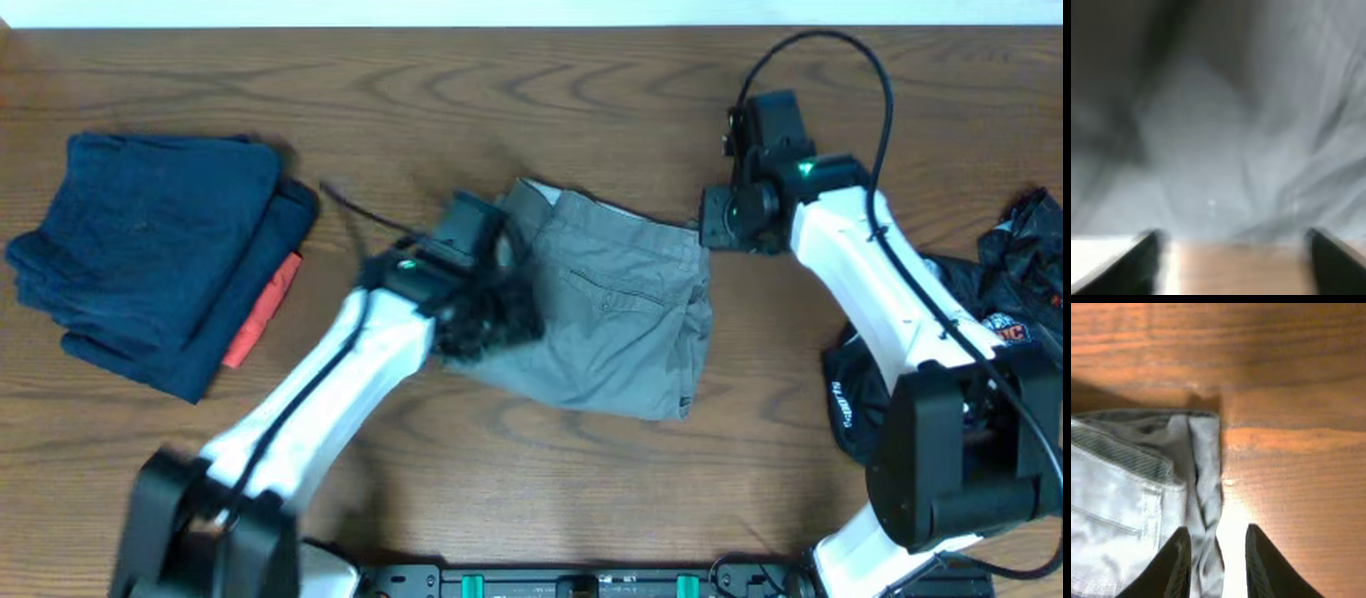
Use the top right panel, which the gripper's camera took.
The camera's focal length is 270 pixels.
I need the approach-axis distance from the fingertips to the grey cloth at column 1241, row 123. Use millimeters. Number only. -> 110
